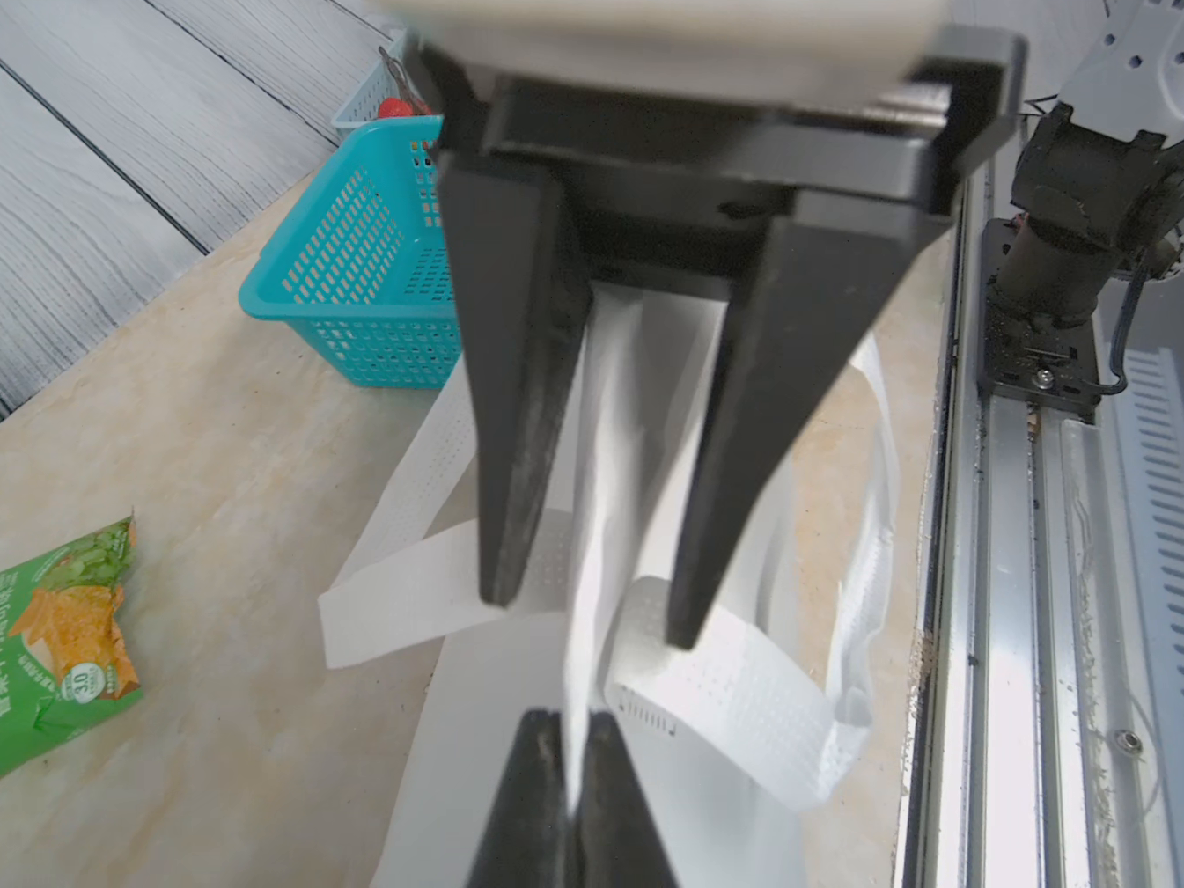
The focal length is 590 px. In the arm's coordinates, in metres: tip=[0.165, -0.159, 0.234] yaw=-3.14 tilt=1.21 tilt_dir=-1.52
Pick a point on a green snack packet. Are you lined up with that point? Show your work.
Green snack packet: at (16, 673)
Going straight down, the gripper lands at: (610, 879)
Offset right in the image ~ -0.308 m
Offset up in the image ~ 0.080 m
Image right, in the arm's axes = (cos(yaw), sin(yaw)) = (cos(-3.14), sin(-3.14)) = (-1.000, -0.002)
Image up, in the arm's axes = (-sin(yaw), cos(yaw)) = (0.002, -1.000)
Move = offset right * image right + offset up * image up = -0.308 * (-1.000, -0.002) + 0.080 * (0.002, -1.000) = (0.308, -0.079) m
Target = tip + move = (0.165, -0.159) + (0.308, -0.079) = (0.473, -0.238) m
Distance to move = sqrt(0.308**2 + (-0.079)**2) = 0.318 m
Lined up (within 0.02 m)? 0.318 >= 0.02, so no
